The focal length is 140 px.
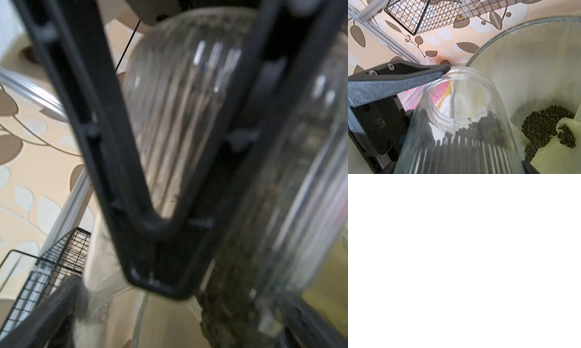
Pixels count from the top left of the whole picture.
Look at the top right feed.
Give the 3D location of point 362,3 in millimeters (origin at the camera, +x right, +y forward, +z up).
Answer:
(-453, 602, 342)

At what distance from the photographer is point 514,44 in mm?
289

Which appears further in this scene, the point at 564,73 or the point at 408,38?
the point at 408,38

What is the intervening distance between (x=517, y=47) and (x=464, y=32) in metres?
0.332

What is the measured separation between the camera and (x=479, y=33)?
0.553 meters

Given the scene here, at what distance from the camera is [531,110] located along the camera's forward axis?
0.429m

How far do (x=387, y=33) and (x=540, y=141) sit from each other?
829mm

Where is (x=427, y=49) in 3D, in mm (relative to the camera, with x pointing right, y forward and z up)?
(-204, 769, 192)

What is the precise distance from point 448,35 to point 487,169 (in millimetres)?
610

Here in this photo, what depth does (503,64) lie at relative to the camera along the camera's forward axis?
0.326 m

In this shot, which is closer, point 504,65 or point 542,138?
point 504,65

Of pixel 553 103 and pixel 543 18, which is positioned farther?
pixel 553 103

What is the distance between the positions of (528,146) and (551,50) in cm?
25.7

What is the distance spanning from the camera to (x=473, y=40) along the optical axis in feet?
1.970

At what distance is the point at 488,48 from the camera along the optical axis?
29.9 centimetres

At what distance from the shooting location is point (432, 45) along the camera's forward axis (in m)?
0.719

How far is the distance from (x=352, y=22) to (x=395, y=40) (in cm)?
20.3

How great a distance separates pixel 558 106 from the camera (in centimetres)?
40.4

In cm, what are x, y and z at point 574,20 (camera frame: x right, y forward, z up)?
(15.8, 21.5, 8.9)

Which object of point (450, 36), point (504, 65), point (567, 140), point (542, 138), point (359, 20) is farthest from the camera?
point (359, 20)

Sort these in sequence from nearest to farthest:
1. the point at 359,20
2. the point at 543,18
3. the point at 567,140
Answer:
the point at 543,18, the point at 567,140, the point at 359,20

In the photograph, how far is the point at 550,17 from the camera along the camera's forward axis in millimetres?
236

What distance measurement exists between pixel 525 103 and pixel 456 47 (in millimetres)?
405
